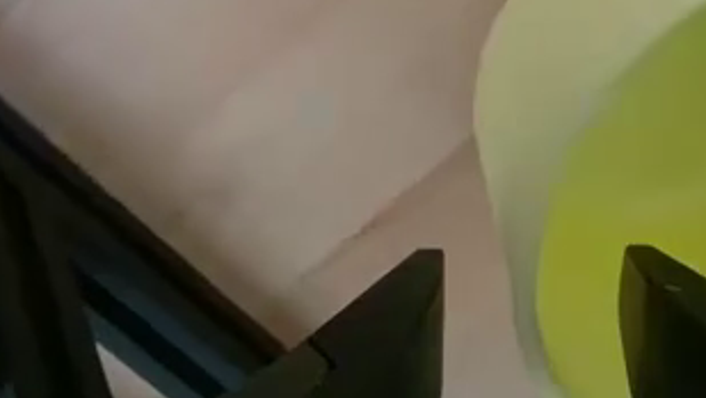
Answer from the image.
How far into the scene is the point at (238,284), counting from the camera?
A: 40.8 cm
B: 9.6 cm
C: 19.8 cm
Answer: C
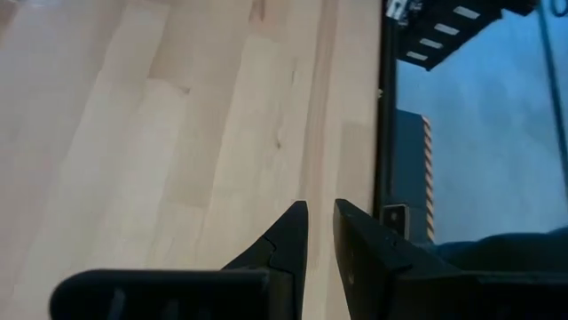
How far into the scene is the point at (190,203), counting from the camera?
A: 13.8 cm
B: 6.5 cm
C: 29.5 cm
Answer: C
